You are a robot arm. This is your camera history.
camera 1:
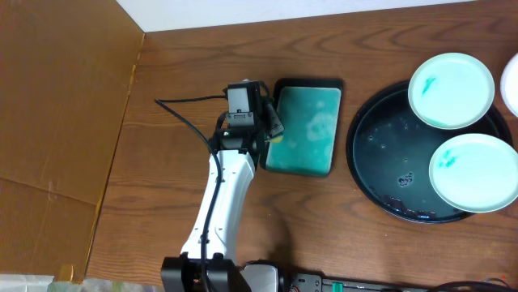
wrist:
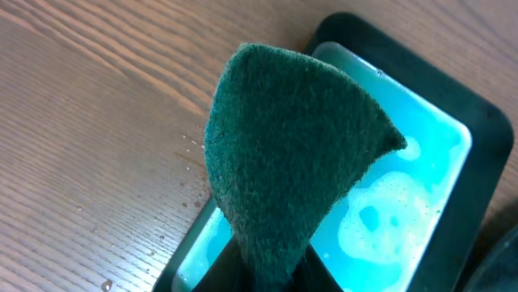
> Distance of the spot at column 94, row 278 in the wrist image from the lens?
Depth: 221 millimeters.
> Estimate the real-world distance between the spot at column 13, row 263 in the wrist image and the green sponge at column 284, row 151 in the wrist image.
Straight line: 251 millimeters.
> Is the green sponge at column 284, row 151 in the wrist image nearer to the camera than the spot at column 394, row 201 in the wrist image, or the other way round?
The green sponge at column 284, row 151 in the wrist image, it seems.
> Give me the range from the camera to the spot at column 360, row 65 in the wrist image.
262 millimeters, roughly.
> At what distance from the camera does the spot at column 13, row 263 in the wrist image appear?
218 millimeters, roughly.
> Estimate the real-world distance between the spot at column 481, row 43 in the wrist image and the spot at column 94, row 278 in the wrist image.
Roughly 414 millimeters in a straight line.
